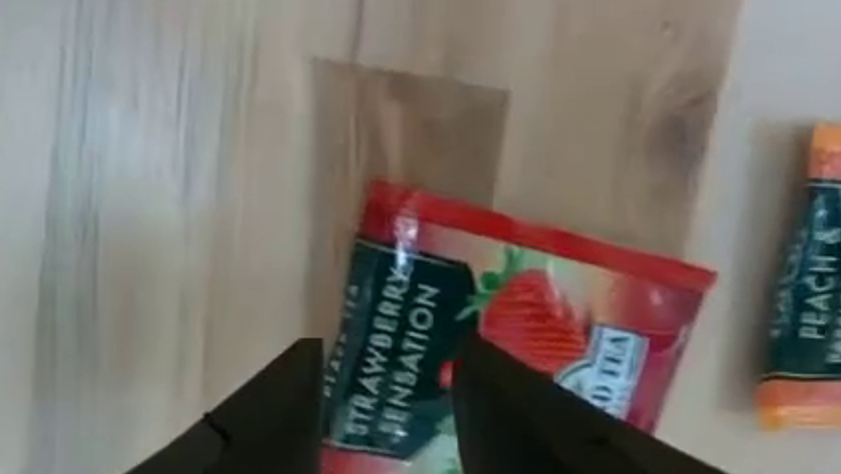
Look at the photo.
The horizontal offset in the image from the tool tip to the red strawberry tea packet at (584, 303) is 4 cm to the right.
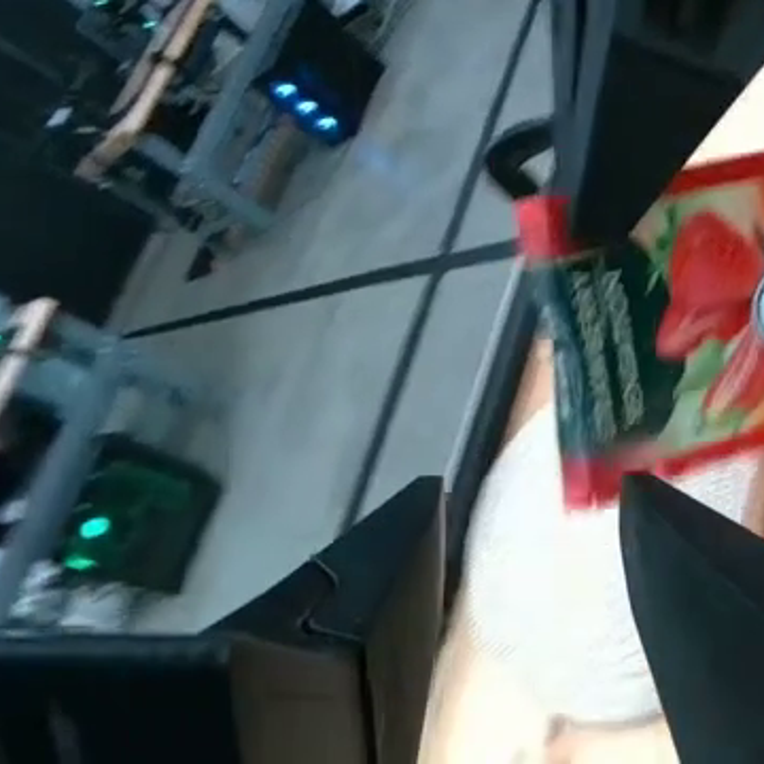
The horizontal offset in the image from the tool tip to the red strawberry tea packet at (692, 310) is 3 cm to the right.
